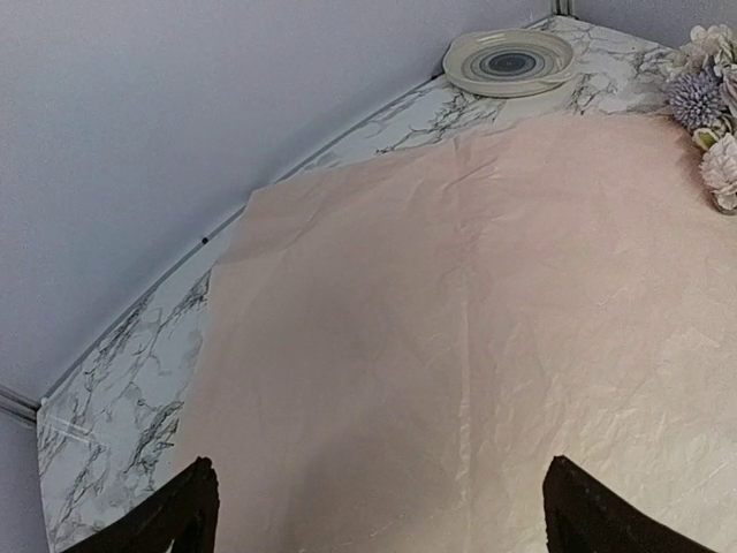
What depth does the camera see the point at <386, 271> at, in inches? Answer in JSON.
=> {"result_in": 13.3}
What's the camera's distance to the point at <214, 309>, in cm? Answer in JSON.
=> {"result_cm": 39.2}
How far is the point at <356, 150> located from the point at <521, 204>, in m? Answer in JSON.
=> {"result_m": 0.227}
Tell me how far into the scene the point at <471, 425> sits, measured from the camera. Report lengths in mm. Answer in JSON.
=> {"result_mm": 244}
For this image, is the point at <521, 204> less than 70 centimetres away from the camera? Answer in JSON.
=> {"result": true}
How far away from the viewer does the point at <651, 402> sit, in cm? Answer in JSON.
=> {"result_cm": 20.4}
